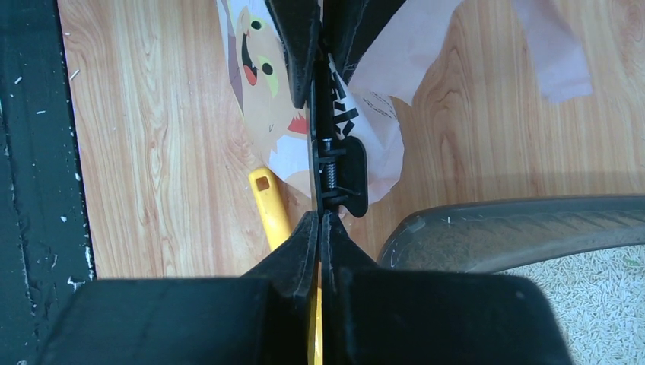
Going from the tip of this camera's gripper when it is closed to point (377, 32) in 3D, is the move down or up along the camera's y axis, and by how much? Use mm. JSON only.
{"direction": "up", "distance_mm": 71}

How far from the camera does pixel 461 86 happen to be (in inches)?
12.29

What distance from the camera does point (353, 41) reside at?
0.117 metres

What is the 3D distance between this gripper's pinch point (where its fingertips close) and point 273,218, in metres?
0.143

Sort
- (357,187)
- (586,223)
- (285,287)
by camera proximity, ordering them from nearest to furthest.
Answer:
1. (285,287)
2. (357,187)
3. (586,223)

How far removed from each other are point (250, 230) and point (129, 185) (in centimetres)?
12.7

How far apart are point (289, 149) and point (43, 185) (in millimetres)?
284

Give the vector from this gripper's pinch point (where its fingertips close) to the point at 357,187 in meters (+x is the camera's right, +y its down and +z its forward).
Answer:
(0.022, -0.015, -0.013)

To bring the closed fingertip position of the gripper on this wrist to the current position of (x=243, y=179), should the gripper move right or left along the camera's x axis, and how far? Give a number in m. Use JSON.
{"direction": "left", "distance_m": 0.067}

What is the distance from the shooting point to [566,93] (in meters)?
0.311

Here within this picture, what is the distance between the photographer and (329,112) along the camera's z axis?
0.132 meters

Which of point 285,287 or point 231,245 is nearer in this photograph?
point 285,287

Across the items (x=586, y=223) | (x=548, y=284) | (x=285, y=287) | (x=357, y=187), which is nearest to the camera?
(x=285, y=287)

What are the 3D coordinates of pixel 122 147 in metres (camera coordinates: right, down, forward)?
(-0.193, -0.032, 0.318)

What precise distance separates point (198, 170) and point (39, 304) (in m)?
0.208

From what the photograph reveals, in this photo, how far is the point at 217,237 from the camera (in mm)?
321

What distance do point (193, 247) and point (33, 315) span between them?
6.84 inches

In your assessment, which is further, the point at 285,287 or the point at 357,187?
the point at 357,187

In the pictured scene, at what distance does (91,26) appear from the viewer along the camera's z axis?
1.028 feet

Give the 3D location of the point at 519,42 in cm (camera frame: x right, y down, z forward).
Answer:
(19.2, -13.3, 31.0)

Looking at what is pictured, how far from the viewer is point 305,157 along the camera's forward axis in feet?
0.597

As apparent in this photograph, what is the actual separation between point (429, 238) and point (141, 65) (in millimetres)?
307

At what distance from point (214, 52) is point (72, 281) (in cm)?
26.7

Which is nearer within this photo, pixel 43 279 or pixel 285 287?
pixel 285 287

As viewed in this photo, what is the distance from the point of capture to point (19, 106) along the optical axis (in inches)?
12.35

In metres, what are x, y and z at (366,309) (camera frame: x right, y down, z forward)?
(0.005, 0.013, 0.032)

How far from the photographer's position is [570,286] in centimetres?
30.8
